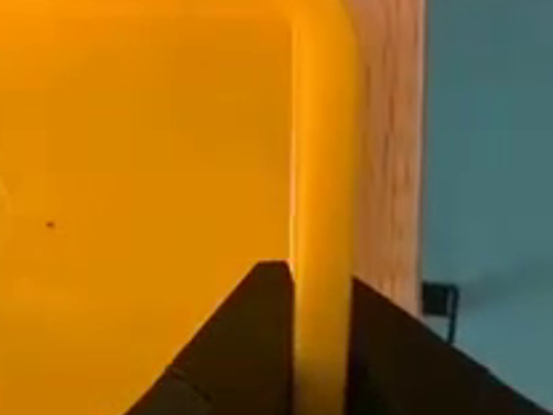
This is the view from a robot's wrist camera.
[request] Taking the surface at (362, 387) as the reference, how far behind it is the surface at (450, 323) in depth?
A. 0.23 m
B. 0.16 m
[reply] A
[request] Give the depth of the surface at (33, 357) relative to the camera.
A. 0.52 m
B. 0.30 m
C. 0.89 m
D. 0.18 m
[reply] D
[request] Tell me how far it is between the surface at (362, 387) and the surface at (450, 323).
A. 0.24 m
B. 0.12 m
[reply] A
